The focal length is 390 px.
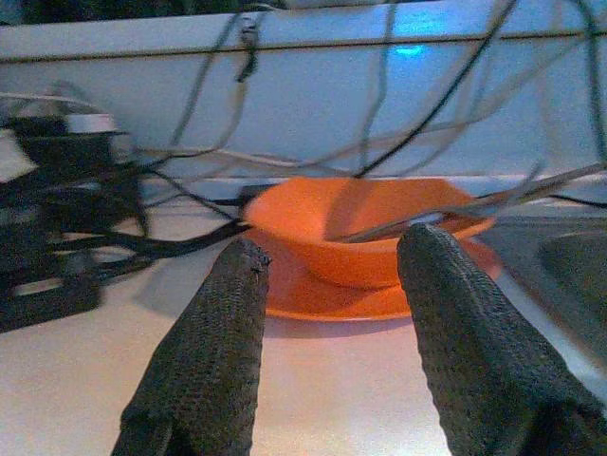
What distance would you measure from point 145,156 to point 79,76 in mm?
133

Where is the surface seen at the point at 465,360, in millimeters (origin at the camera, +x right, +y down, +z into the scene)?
(28, 23, 66)

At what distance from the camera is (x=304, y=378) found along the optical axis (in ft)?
0.662

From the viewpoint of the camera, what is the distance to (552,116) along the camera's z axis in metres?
0.441

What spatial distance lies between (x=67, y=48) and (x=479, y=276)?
578mm

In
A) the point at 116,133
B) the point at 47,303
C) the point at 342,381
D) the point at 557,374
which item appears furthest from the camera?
the point at 116,133

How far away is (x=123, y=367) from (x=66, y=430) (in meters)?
0.044

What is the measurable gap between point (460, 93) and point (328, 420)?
398 mm

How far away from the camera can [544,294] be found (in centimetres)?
28.7

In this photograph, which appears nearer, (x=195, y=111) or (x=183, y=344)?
(x=183, y=344)

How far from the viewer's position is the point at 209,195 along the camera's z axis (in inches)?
20.11

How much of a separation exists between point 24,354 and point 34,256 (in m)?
0.075

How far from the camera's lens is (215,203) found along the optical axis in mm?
491

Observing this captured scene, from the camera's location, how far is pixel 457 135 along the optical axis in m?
0.465

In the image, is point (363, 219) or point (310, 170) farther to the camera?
point (310, 170)

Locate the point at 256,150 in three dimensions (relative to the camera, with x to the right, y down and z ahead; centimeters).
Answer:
(-6.4, -10.3, 50.4)

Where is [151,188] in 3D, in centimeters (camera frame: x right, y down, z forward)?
(-20.7, -5.5, 51.4)

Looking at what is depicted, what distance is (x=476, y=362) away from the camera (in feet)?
0.207

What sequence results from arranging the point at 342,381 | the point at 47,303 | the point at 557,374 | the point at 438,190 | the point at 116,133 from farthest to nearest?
the point at 116,133 > the point at 438,190 > the point at 47,303 > the point at 342,381 > the point at 557,374

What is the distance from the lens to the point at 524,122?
0.449m

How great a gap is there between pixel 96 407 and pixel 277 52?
403 millimetres

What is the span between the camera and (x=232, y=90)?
0.478 metres

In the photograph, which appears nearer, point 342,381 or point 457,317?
point 457,317
